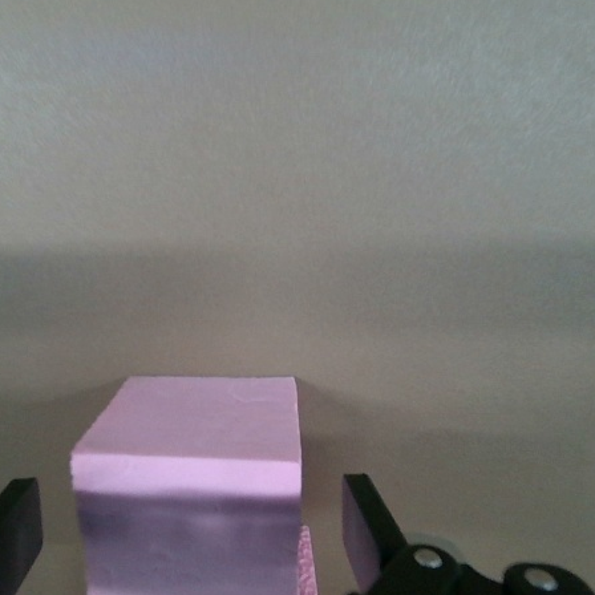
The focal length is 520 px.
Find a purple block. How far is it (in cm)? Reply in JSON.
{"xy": [187, 466], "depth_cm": 12.9}
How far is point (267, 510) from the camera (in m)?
0.13
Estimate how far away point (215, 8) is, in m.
0.16
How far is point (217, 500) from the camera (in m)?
0.13
